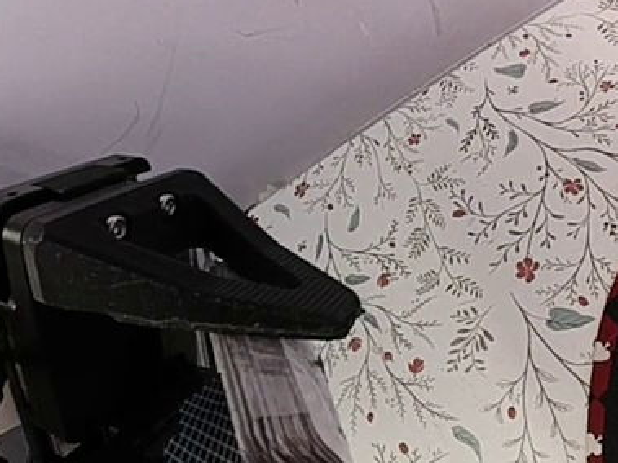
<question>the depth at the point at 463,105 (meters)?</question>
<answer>0.490 meters</answer>
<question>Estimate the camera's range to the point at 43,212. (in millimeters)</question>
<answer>133 millimeters</answer>
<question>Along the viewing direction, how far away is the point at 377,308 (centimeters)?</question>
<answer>42.7 centimeters</answer>
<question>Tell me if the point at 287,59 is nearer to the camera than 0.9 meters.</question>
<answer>yes</answer>
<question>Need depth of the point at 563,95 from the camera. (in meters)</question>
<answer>0.432 meters</answer>
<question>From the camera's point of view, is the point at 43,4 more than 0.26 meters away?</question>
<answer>yes</answer>
